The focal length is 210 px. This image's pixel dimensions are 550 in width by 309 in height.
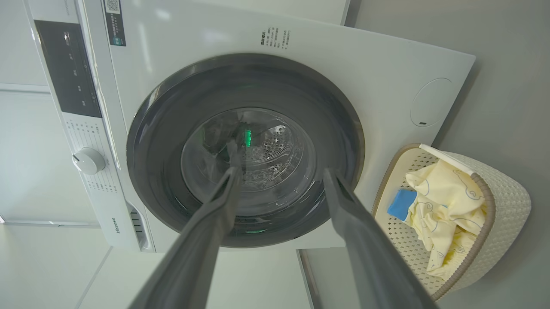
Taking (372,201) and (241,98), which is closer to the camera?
(241,98)

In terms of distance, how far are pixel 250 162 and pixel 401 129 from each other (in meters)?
0.34

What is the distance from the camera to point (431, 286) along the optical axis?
0.39 metres

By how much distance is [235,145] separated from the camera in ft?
1.46

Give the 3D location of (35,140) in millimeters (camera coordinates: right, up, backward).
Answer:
(-912, 44, -777)

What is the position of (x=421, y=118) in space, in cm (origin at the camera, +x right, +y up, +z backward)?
(31.8, 7.3, -44.2)

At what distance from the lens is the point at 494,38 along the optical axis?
1.260ft

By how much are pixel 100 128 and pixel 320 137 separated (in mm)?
407

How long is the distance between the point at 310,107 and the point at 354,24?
0.78 metres

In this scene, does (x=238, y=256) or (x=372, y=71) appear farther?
(x=238, y=256)

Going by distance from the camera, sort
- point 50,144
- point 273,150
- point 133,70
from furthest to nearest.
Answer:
point 50,144, point 273,150, point 133,70

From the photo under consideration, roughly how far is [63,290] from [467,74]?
1476 millimetres

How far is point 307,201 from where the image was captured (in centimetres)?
50.2

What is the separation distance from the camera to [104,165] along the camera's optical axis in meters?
0.41

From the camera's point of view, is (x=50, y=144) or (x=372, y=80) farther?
(x=50, y=144)

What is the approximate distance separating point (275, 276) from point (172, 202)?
71.3cm

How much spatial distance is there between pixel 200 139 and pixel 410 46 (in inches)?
16.58

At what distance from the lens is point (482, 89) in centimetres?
40.5

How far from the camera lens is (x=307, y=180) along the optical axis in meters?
0.50

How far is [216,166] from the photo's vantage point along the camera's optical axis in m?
0.46

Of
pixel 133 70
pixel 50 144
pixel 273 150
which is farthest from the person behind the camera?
pixel 50 144

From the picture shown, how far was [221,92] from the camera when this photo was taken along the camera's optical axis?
33.6cm

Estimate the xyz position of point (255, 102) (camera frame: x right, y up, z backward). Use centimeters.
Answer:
(-2.8, 8.5, -36.1)
